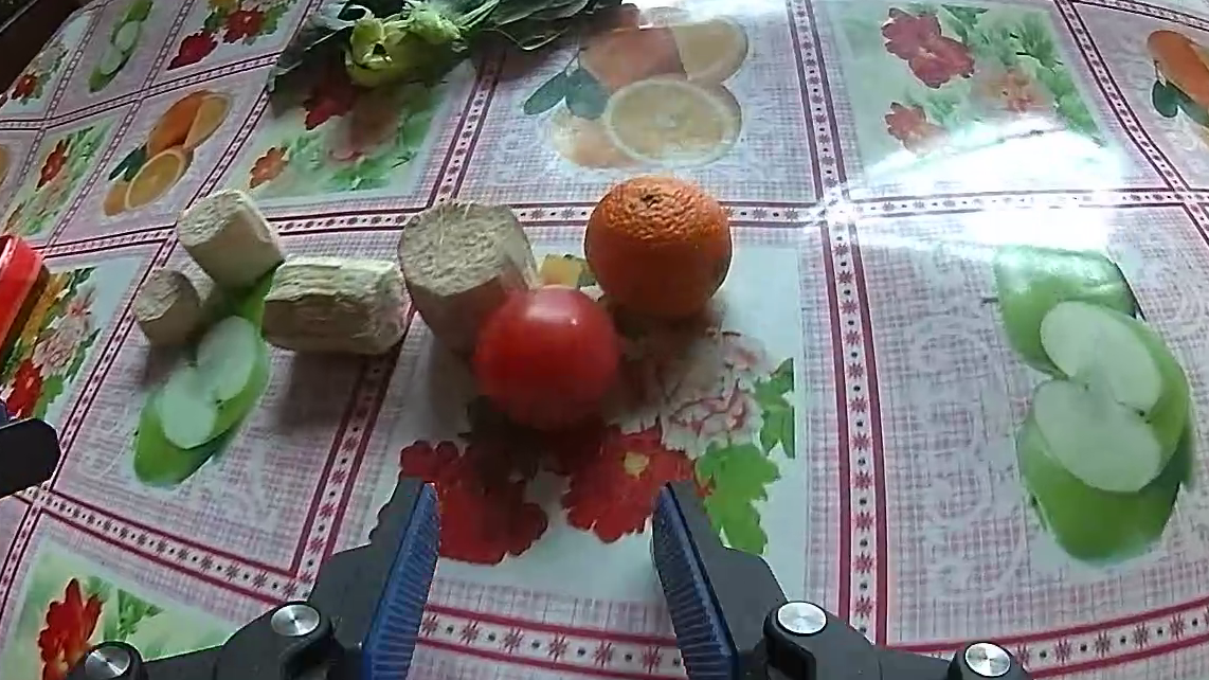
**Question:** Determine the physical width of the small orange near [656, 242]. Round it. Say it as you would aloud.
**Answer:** Three centimetres.

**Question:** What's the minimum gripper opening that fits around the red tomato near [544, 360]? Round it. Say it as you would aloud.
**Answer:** Three centimetres.

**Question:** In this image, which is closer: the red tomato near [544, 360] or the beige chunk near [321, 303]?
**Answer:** The red tomato.

